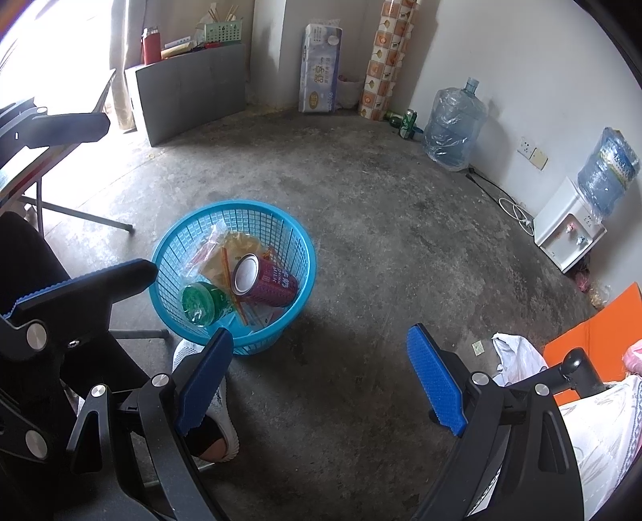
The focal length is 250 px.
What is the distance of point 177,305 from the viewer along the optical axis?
1.081 feet

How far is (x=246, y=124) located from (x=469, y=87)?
3.398 ft

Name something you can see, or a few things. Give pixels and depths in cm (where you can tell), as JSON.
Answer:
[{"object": "white crumpled plastic bag", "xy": [518, 357], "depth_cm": 41.1}, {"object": "blue mesh basket", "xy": [235, 277]}, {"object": "large water jug", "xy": [454, 124]}, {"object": "orange panel", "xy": [594, 325]}, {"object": "concrete floor", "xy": [381, 249], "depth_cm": 64.0}]

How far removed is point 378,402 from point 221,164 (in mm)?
848

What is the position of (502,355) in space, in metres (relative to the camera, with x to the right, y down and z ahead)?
(0.485, 0.240, 0.482)

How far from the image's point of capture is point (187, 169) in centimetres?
74.0

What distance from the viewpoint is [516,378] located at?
37.3 cm

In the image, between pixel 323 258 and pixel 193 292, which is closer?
pixel 193 292

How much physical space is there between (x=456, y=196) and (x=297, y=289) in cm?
82.2

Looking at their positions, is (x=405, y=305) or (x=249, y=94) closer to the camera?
(x=405, y=305)

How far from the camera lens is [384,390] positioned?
1.426 feet

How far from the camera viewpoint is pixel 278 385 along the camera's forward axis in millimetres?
419

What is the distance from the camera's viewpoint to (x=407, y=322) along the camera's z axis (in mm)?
528

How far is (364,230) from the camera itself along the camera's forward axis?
668 millimetres

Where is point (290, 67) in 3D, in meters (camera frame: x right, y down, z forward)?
(-0.134, -0.969, 0.926)

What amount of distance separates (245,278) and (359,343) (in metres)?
0.283

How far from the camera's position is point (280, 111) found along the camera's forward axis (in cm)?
108.5
